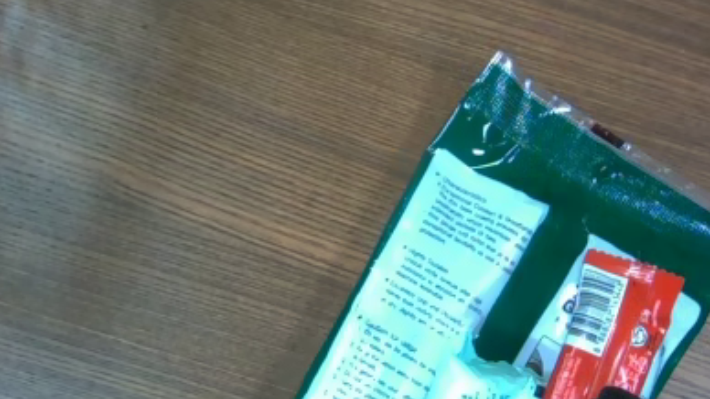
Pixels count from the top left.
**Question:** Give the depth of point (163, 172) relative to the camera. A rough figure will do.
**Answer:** Point (163, 172) sits about 25 centimeters away.

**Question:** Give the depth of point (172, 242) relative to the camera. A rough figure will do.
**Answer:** Point (172, 242) sits about 24 centimeters away.

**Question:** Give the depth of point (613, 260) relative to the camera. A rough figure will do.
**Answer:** Point (613, 260) sits about 25 centimeters away.

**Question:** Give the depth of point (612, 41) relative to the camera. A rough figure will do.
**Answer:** Point (612, 41) sits about 29 centimeters away.

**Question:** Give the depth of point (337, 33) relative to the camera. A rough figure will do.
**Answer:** Point (337, 33) sits about 27 centimeters away.

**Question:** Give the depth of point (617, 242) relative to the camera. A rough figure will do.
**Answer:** Point (617, 242) sits about 26 centimeters away.

